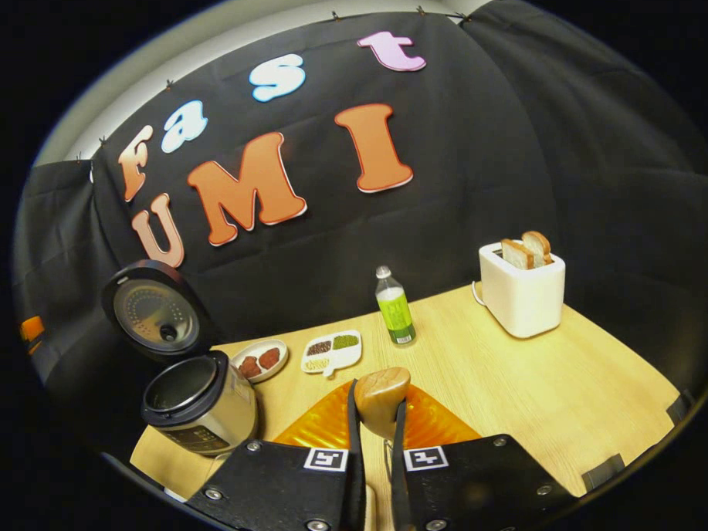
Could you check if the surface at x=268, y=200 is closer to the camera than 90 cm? Yes
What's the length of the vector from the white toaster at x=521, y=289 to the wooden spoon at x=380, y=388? 355 mm
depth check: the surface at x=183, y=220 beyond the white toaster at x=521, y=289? Yes
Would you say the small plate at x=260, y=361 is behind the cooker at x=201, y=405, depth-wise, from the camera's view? Yes
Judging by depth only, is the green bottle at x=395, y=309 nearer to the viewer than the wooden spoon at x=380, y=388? No
